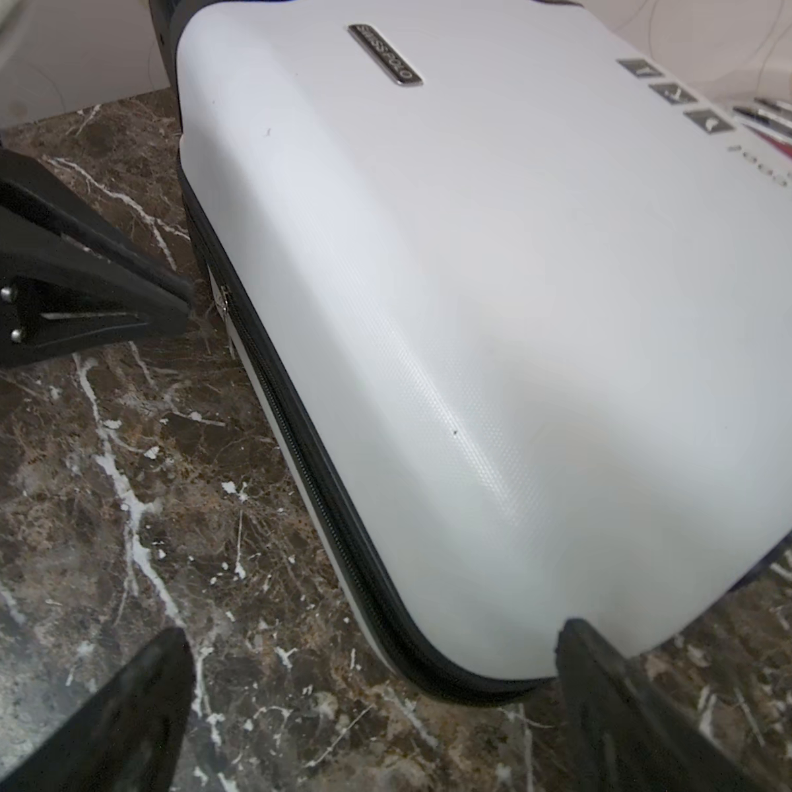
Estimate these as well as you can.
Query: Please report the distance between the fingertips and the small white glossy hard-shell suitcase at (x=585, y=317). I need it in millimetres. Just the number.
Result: 112
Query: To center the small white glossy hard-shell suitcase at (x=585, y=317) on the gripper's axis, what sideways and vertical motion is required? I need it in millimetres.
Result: 67 to the right, 44 up
